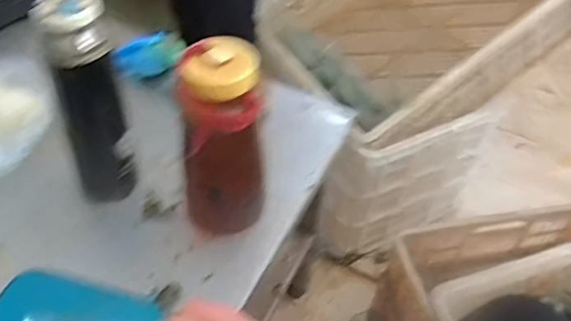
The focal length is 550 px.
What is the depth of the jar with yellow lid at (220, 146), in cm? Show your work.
Edge pixels: (213, 36), (229, 234)
Actual span ≈ 19.3 cm
Span in pixels = √((229 - 213)² + (234 - 36)²) = 199 px
Depth = focal length × actual span / span in pixels = 550 × 19.3 / 199 = 53.3 cm
